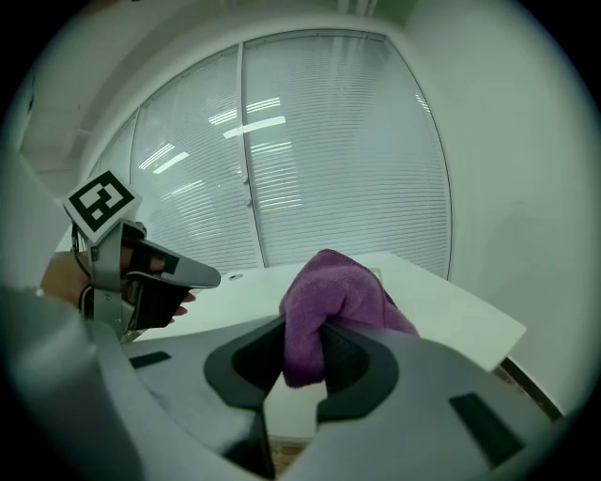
the point at (257,211) to the cloth at (329,306) straight line	651 millimetres
camera-to-cloth at (329,306) distance	94 millimetres
farther from camera (the point at (279,272) vs the point at (397,272))	the point at (279,272)
camera range to the point at (257,211)	671 millimetres
the point at (277,298) distance from lens	390 millimetres
